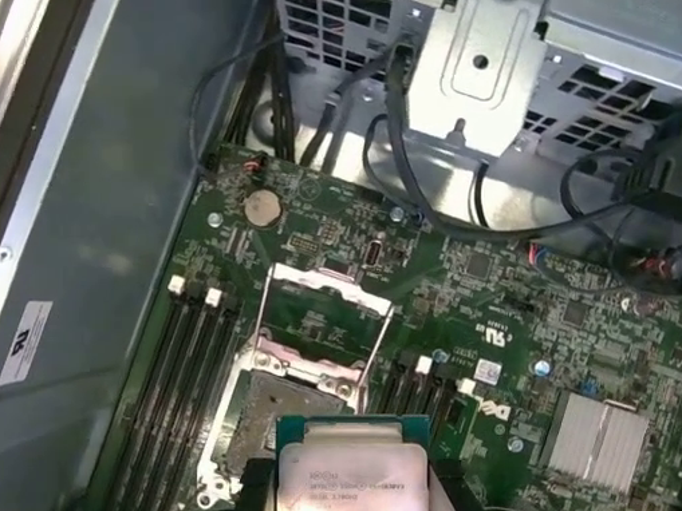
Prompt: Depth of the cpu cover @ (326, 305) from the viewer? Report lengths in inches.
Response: Depth: 11.4 inches.

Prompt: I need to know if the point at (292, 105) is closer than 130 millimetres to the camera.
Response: no

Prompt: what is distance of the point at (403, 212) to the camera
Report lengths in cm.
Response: I'd say 29.7 centimetres.

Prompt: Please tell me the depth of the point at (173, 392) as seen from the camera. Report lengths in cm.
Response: I'd say 28.3 centimetres.

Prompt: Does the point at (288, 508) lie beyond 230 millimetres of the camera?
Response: no

